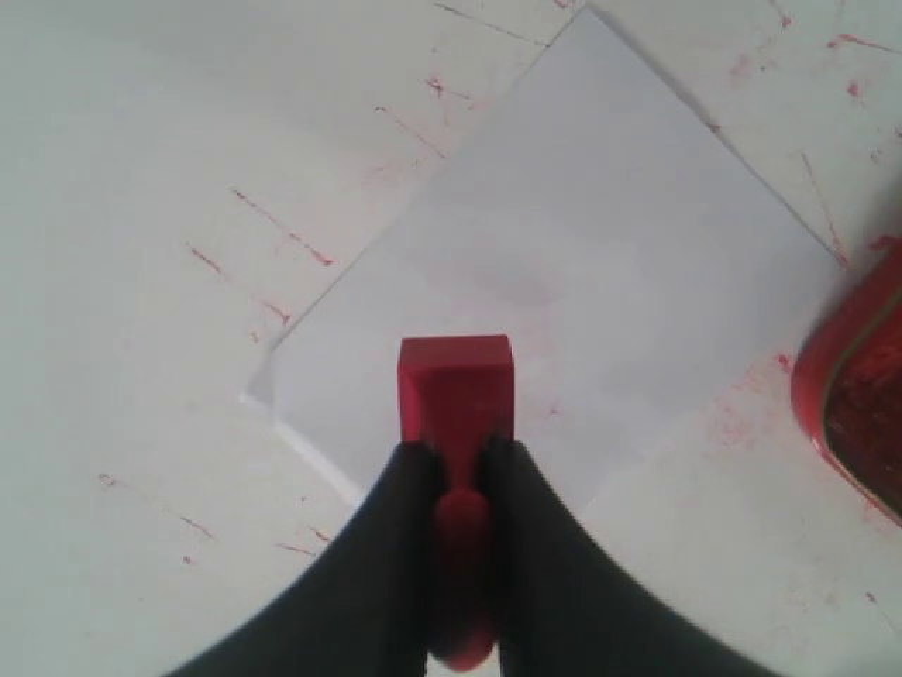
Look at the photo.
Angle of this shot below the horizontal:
79 degrees
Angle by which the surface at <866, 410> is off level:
13 degrees
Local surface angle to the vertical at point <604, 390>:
89 degrees
